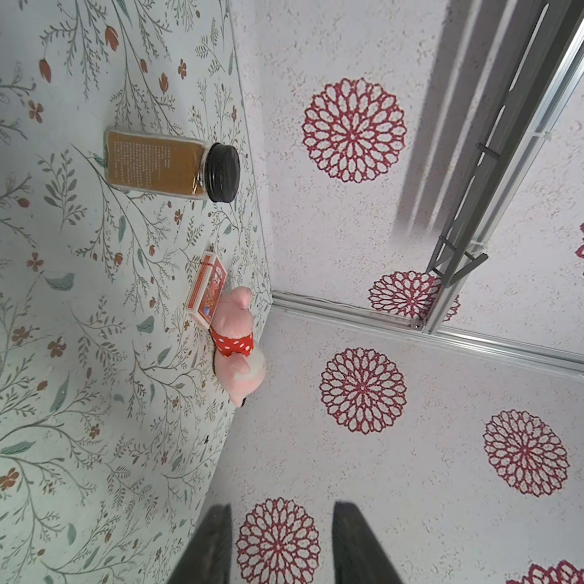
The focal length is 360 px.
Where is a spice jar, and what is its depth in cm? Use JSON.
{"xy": [172, 166], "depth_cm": 28.6}
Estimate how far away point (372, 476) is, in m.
0.78
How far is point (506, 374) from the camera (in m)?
0.86
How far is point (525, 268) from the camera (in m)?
0.69
